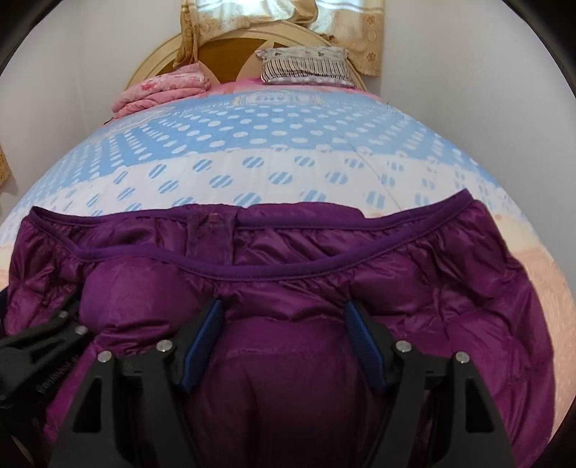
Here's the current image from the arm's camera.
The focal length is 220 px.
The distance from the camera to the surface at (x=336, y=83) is 98 cm.
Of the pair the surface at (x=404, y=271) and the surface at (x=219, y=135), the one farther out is the surface at (x=219, y=135).
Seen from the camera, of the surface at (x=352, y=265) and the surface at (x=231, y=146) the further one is the surface at (x=231, y=146).
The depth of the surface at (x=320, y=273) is 11 cm.
